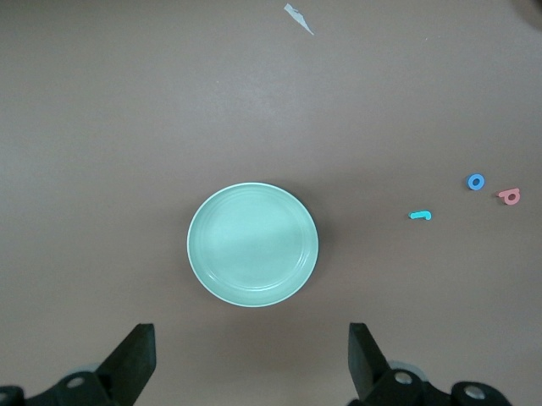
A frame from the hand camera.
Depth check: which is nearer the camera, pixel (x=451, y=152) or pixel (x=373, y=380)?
pixel (x=373, y=380)
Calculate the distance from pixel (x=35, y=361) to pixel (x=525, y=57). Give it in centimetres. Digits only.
91.6
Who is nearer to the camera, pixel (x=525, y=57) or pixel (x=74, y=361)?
pixel (x=525, y=57)
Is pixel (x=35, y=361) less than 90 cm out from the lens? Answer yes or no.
Yes
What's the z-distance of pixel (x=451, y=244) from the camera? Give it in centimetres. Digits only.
52.8
